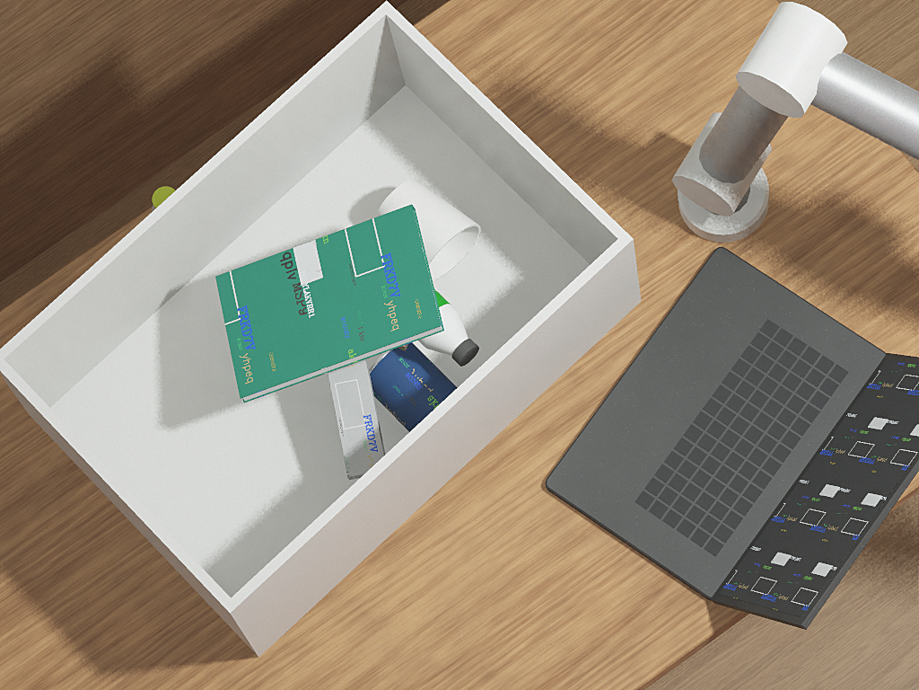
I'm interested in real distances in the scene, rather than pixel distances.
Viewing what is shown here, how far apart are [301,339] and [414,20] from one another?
1.204 m

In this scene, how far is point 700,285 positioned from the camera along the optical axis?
4.117 m

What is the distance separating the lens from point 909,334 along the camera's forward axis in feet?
13.420

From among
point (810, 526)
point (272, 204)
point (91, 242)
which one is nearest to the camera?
point (810, 526)

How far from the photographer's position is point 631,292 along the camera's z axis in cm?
407.3

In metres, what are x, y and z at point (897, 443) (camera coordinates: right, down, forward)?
(0.478, 0.107, 3.913)

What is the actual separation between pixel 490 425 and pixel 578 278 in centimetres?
23.1

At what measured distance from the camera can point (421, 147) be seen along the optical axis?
420.8 cm

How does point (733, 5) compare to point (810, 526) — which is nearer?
point (810, 526)

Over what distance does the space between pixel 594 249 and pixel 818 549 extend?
1.451 ft

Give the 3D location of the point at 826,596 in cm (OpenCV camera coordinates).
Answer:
(39.1, 26.7, 381.8)

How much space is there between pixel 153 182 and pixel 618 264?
50.07 inches

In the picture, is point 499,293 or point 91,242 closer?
point 499,293

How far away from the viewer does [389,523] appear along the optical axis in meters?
4.037

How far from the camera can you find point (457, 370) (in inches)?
162.28

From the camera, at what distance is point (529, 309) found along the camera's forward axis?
413.6 centimetres

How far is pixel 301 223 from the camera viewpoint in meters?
4.193
